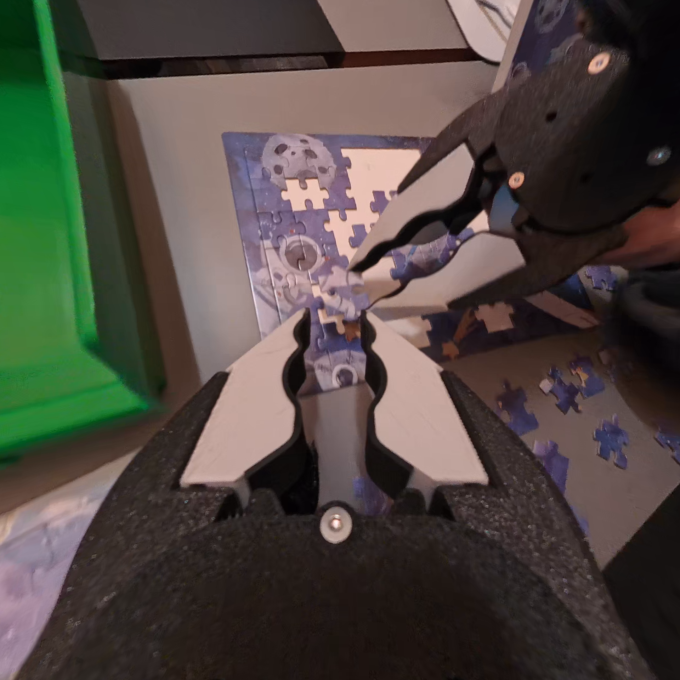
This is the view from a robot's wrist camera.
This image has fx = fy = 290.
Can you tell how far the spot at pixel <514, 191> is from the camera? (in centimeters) 13.1 cm
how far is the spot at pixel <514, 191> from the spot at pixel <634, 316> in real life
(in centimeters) 22.0 cm
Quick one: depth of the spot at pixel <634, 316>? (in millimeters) 251 mm
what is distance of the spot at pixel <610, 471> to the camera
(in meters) 0.223 m
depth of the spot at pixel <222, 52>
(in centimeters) 24.9 cm
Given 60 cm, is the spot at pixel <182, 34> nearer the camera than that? yep
